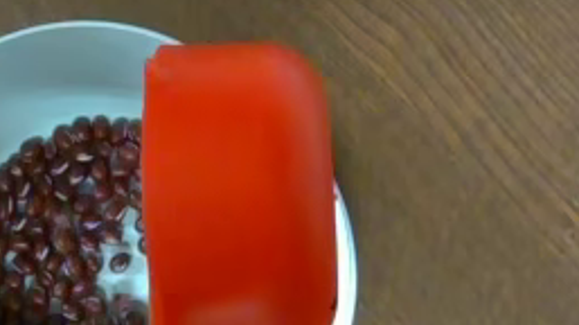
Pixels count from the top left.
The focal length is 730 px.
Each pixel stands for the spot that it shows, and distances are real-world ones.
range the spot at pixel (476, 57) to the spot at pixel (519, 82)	1.8 centimeters
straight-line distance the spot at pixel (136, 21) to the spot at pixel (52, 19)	3.4 centimeters
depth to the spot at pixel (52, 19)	28.7 centimeters
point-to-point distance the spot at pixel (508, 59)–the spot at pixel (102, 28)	16.3 centimeters
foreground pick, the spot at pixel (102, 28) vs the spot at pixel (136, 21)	The spot at pixel (102, 28)
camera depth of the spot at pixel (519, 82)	29.0 centimeters
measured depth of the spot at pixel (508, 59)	29.2 centimeters
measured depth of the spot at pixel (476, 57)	29.2 centimeters
